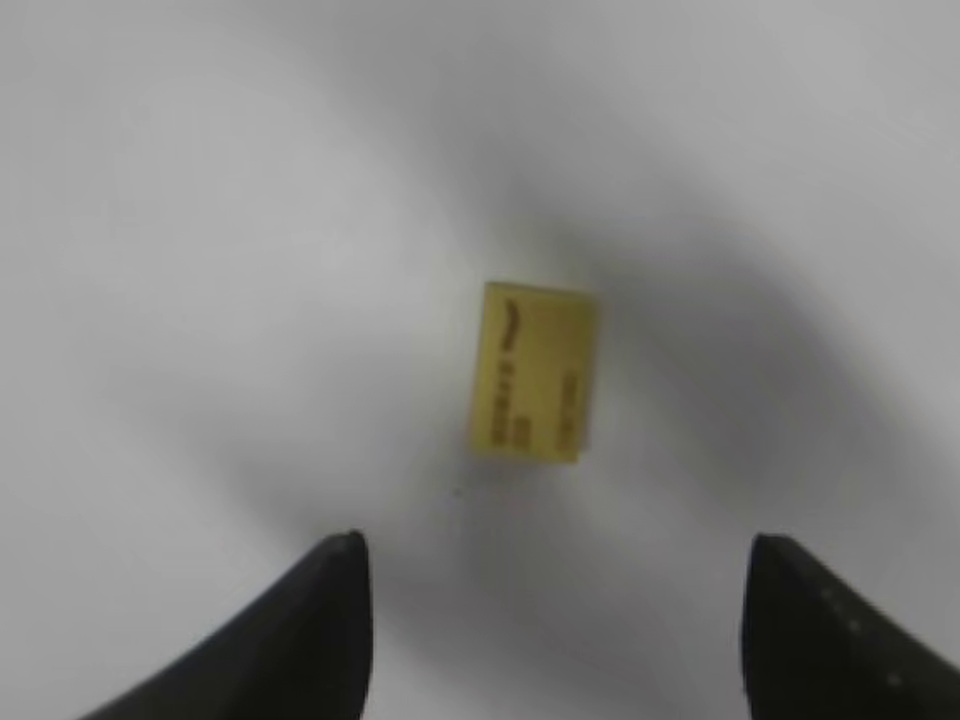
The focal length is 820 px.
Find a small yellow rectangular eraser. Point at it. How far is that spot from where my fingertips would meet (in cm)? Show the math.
Where the fingertips would meet: pixel (554, 595), depth ≈ 12.0 cm
Small yellow rectangular eraser: pixel (540, 332), depth ≈ 15.2 cm
Forward = object depth − fingertip depth = 15.2 − 12.0 = 3.2 cm
Right of the fingertips ≈ -0.2 cm
Down from the fingertips ≈ -4.0 cm
Total distance = √(forward² + right² + down²) = √(3.2² + (-0.2)² + (-4.0)²) = 5.1 cm
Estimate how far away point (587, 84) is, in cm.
15.5
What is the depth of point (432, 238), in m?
0.158
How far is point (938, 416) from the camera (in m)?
0.172
